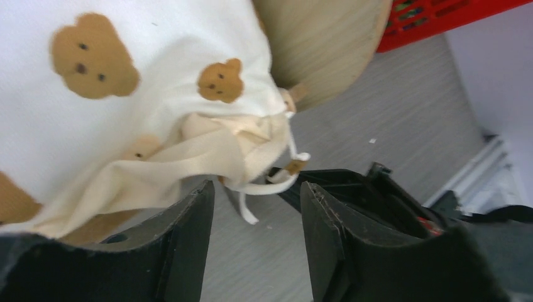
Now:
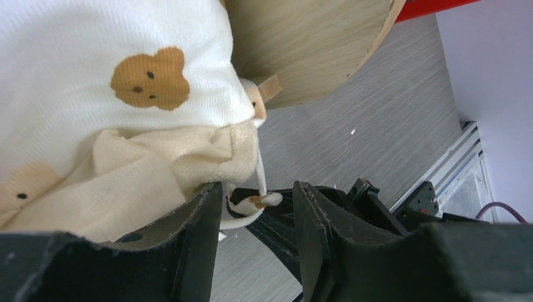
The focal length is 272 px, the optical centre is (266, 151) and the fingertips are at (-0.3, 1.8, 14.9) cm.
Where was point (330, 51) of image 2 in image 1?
[339, 60]
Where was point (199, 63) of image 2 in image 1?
[250, 70]
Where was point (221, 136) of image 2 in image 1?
[263, 123]
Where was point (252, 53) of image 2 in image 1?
[284, 68]
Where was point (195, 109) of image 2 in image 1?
[246, 102]
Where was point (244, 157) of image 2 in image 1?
[279, 139]
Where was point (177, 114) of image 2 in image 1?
[234, 105]
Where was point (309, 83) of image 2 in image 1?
[325, 87]
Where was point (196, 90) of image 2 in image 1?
[247, 89]
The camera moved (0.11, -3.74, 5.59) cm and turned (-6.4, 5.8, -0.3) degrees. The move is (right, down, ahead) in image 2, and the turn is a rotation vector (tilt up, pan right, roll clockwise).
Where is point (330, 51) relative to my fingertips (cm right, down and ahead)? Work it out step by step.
Match in image 1: (339, 60)
Lens distortion: small
With the camera's turn undone = (339, 60) rotated by (6.4, -5.8, 0.3) degrees = (313, 28)
Disparity in y = 28 - 51 = -23 px
Pixels from centre = 28 - 151 = -123 px
Depth = (focal length · move down - pixels from centre · move ahead) / disparity = (272 · (-3.74) - (-123) · 5.59) / (-23) = (-1017.28 - (-687.57)) / (-23) = -329.71 / (-23) = 14.3 cm
Right of the camera = (x - centre x) · depth / focal length = (330 - 266) · 14.3 / 272 = 3.4 cm
Down from the camera = (y - centre y) · depth / focal length = (51 - 151) · 14.3 / 272 = -5.3 cm
Offset = (right, down, depth) - fingertips = (3.4, -5.3, 14.3) - (-0.3, 1.8, 14.9) = (3.7, -7.1, -0.6) cm
Would closing now pinch that exact spot? no
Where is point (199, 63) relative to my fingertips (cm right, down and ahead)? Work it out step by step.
Match in image 1: (250, 70)
Lens distortion: small
With the camera's turn undone = (250, 70) rotated by (6.4, -5.8, 0.3) degrees = (221, 34)
Disparity in y = 34 - 63 = -29 px
Pixels from centre = 34 - 151 = -117 px
Depth = (focal length · move down - pixels from centre · move ahead) / disparity = (272 · (-3.74) - (-117) · 5.59) / (-29) = (-1017.28 - (-654.03)) / (-29) = -363.25 / (-29) = 12.5 cm
Right of the camera = (x - centre x) · depth / focal length = (199 - 266) · 12.5 / 272 = -3.1 cm
Down from the camera = (y - centre y) · depth / focal length = (63 - 151) · 12.5 / 272 = -4.0 cm
Offset = (right, down, depth) - fingertips = (-3.1, -4.0, 12.5) - (-0.3, 1.8, 14.9) = (-2.8, -5.8, -2.4) cm
Would closing now pinch that exact spot? no
